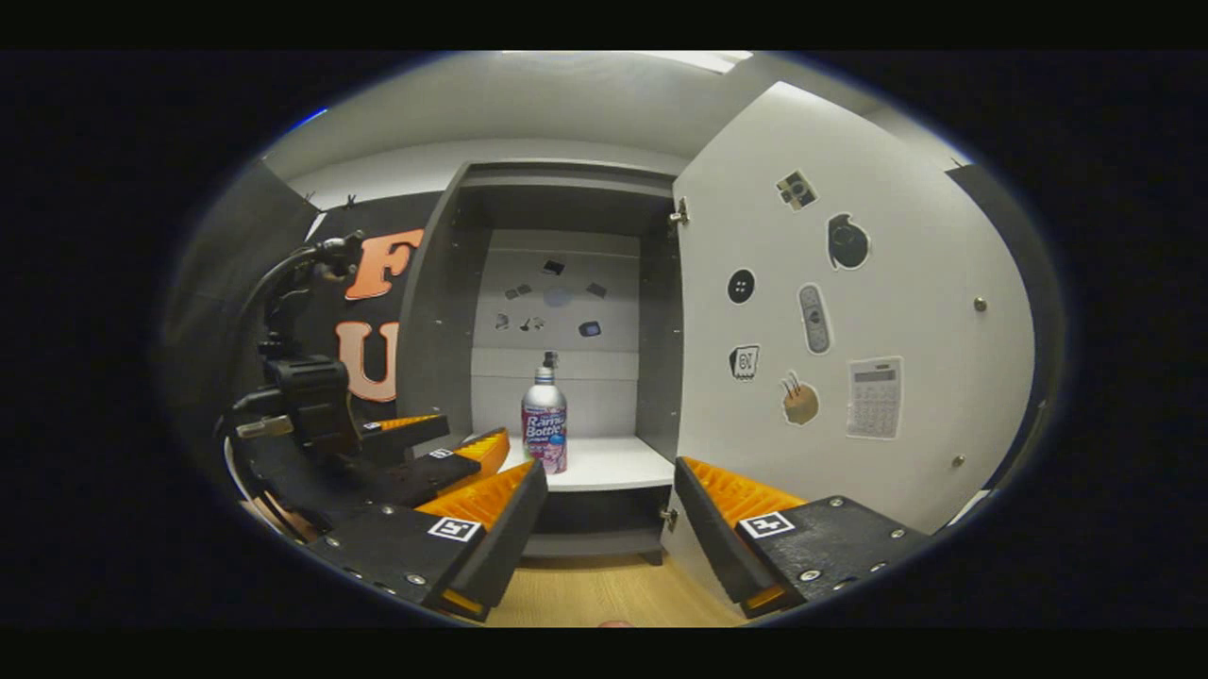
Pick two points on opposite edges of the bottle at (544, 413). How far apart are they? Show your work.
True size ≈ 6.6 cm
Opposite edges: (521, 413), (567, 413)
Size in pixels = 567 - 521 = 46 px
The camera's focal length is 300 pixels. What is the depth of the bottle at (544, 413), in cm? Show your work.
Depth = focal length * true size / size in pixels = 300 * 6.6 / 46 = 43.0 cm
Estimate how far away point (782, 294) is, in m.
0.21
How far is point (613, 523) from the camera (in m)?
0.55
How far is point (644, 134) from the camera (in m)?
1.52
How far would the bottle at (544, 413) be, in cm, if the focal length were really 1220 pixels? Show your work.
Depth = focal length * true size / size in pixels = 1220 * 6.6 / 46 = 175.0 cm
